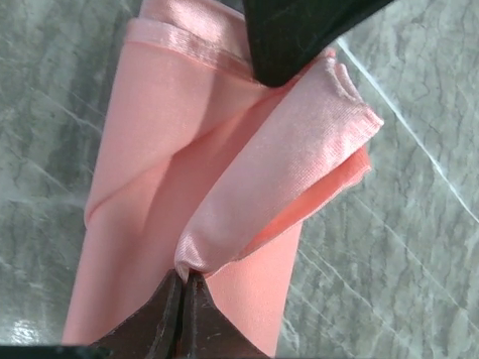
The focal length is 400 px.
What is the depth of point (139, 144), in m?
0.14
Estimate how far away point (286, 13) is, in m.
0.12
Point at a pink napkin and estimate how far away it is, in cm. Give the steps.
Pixel: (217, 161)
Endpoints: (98, 159), (318, 208)
Apparent size = sqrt((318 - 98)^2 + (208 - 159)^2) = 225 px
Physical size ≈ 8.5 cm
Depth = focal length * physical size / apparent size = 400 * 8.5 / 225 = 15.1 cm
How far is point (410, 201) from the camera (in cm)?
19.2
